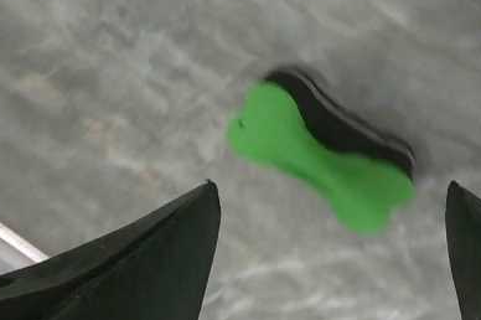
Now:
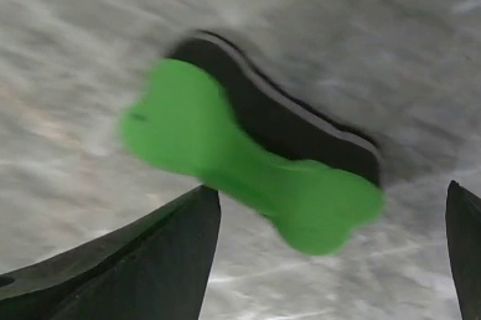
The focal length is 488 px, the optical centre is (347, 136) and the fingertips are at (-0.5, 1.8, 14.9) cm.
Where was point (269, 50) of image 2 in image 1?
[330, 78]
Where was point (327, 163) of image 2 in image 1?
[374, 163]
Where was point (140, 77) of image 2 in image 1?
[241, 99]
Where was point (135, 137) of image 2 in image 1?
[236, 137]
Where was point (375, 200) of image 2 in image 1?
[409, 195]
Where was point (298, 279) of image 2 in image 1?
[353, 266]
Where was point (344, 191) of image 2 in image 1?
[386, 187]
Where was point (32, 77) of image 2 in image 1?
[170, 102]
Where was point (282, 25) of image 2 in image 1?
[339, 60]
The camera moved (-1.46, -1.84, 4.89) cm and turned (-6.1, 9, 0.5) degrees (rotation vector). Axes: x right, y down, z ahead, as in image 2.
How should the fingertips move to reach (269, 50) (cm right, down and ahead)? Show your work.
Same point in image 1: (330, 78)
Lens distortion: small
With the camera's turn undone = (330, 78) rotated by (6.1, -9, -0.5) degrees = (250, 23)
Disparity in y = 23 - 50 = -27 px
Pixels from centre = 23 - 136 = -113 px
Depth = (focal length * move down - pixels from centre * move ahead) / disparity = (488 * (-1.84) - (-113) * 4.89) / (-27) = (-897.92 - (-552.57)) / (-27) = -345.35 / (-27) = 12.8 cm
Right of the camera = (x - centre x) * depth / focal length = (269 - 347) * 12.8 / 488 = -2.0 cm
Down from the camera = (y - centre y) * depth / focal length = (50 - 136) * 12.8 / 488 = -2.3 cm
Offset = (right, down, depth) - fingertips = (-2.0, -2.3, 12.8) - (-0.5, 1.8, 14.9) = (-1.5, -4.1, -2.1) cm
Between the fingers? no
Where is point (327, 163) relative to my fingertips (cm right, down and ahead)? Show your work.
Same point in image 1: (374, 163)
Lens distortion: small
With the camera's turn undone = (374, 163) rotated by (6.1, -9, -0.5) degrees = (297, 111)
Disparity in y = 111 - 163 = -52 px
Pixels from centre = 111 - 136 = -25 px
Depth = (focal length * move down - pixels from centre * move ahead) / disparity = (488 * (-1.84) - (-25) * 4.89) / (-52) = (-897.92 - (-122.25)) / (-52) = -775.67 / (-52) = 14.9 cm
Right of the camera = (x - centre x) * depth / focal length = (327 - 347) * 14.9 / 488 = -0.6 cm
Down from the camera = (y - centre y) * depth / focal length = (163 - 136) * 14.9 / 488 = 0.8 cm
Offset = (right, down, depth) - fingertips = (-0.6, 0.8, 14.9) - (-0.5, 1.8, 14.9) = (-0.1, -1.0, 0.0) cm
Between the fingers? maybe
